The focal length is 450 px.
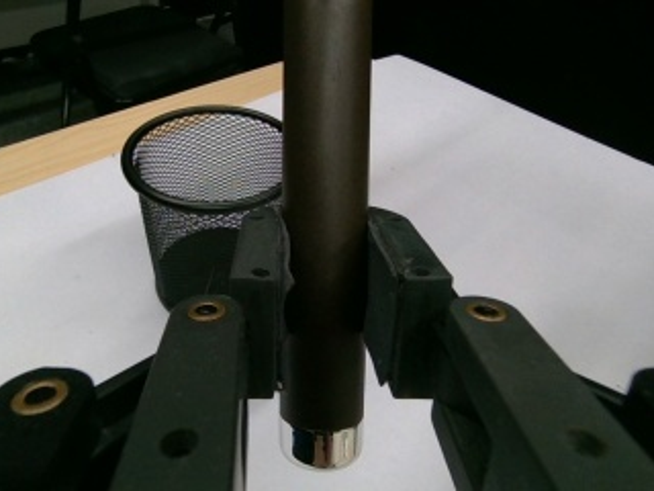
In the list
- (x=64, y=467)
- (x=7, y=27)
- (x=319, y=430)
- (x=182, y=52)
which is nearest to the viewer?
(x=64, y=467)

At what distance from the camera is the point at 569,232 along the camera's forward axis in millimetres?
367

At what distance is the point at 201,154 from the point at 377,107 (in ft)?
0.88

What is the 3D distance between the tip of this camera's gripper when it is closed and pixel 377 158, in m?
0.31

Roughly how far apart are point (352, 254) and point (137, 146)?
16.6 centimetres

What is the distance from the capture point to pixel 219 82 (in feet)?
1.68

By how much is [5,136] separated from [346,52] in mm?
1721

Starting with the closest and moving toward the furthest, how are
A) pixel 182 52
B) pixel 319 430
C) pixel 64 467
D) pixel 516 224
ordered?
pixel 64 467
pixel 319 430
pixel 516 224
pixel 182 52

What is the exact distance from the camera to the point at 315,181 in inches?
3.47

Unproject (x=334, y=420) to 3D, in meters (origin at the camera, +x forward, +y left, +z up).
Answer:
(0.101, -0.001, -0.040)

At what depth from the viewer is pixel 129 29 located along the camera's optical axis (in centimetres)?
104.4

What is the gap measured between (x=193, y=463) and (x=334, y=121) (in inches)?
2.48

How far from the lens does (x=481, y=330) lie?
70mm

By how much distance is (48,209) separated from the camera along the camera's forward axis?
1.018 ft

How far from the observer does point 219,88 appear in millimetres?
502

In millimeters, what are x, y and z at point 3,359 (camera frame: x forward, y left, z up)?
(227, 176, -62)

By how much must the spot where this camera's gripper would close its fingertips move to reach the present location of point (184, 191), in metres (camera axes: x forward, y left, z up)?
(0.161, 0.091, 0.036)

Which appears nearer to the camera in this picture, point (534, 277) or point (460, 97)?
point (534, 277)

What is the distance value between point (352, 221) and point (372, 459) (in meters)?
0.17

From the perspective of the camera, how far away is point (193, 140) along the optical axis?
251 millimetres

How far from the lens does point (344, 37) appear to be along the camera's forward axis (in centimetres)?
8.3

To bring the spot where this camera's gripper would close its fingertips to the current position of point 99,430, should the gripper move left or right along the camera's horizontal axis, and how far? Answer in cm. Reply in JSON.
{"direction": "left", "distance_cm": 3.3}

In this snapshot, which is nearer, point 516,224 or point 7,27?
point 516,224

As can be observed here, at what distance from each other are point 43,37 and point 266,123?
1.07 meters

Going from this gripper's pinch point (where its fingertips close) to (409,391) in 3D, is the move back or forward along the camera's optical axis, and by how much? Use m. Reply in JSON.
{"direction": "back", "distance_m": 0.027}

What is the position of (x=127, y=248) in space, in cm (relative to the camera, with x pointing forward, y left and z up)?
(29.5, 13.7, -0.2)

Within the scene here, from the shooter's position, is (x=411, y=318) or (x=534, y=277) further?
(x=534, y=277)
